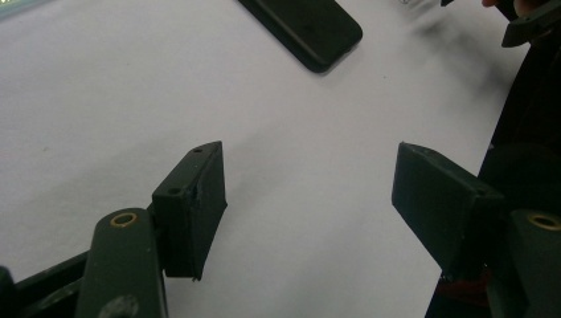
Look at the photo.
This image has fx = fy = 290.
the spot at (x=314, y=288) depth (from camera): 141 millimeters
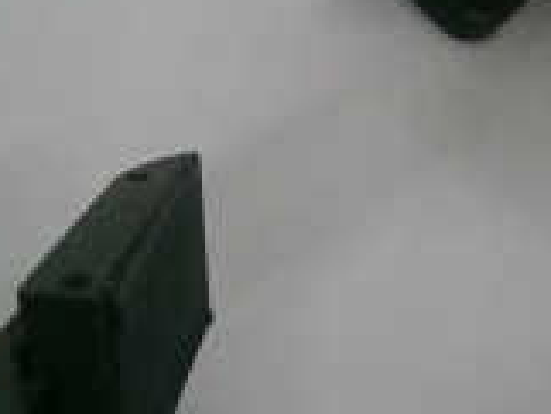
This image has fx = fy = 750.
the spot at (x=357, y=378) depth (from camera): 165 millimeters
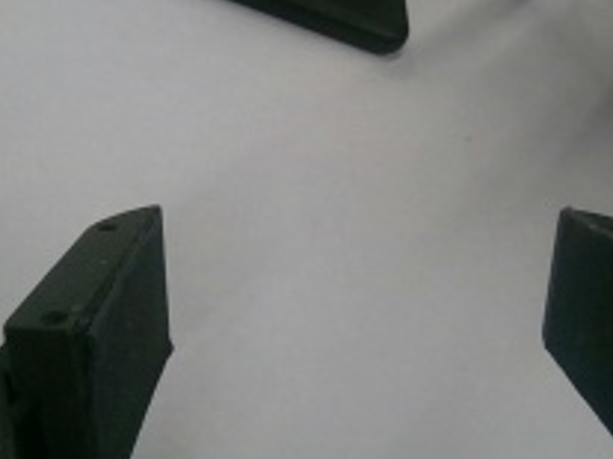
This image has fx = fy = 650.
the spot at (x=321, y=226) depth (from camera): 200 millimeters
